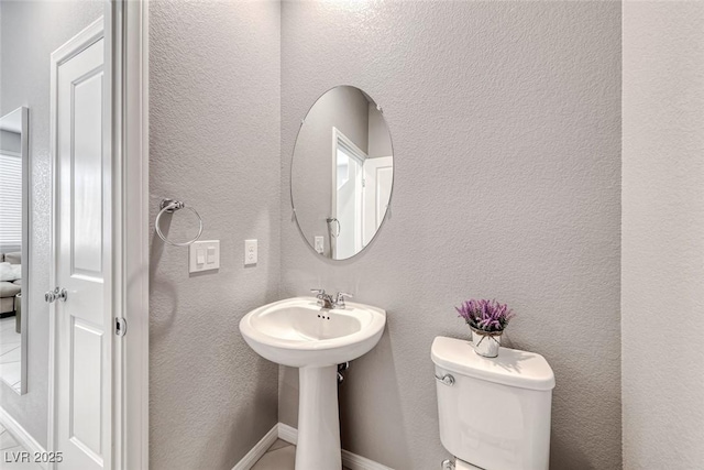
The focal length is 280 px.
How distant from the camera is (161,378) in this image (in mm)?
1025

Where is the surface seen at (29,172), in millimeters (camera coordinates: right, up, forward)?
(-1880, 365, 1611)

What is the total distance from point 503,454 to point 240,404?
1.15 meters

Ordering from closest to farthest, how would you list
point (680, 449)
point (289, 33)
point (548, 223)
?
point (680, 449)
point (548, 223)
point (289, 33)

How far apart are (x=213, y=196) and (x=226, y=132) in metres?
0.31

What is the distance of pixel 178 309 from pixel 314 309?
57 cm

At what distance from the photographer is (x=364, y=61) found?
53.2 inches

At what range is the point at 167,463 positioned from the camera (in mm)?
1046

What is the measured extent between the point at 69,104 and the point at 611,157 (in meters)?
2.35

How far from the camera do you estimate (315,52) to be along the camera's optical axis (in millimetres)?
1479

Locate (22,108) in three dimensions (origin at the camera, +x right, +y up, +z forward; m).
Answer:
(-1.87, 0.72, 1.57)

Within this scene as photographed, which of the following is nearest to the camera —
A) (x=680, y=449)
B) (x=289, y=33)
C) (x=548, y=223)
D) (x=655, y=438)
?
(x=680, y=449)

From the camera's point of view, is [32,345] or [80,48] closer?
[80,48]

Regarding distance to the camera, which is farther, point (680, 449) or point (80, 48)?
point (80, 48)

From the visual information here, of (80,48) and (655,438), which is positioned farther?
(80,48)

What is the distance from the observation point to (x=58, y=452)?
141cm

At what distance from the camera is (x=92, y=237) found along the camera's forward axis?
129 centimetres

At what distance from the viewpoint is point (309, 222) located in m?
1.50

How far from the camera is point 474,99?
1.12 metres

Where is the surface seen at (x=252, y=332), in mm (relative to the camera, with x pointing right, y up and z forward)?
(-370, -364, 1029)

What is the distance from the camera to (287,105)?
5.16 ft

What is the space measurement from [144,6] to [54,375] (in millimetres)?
1795

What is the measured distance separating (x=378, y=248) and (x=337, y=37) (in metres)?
1.09
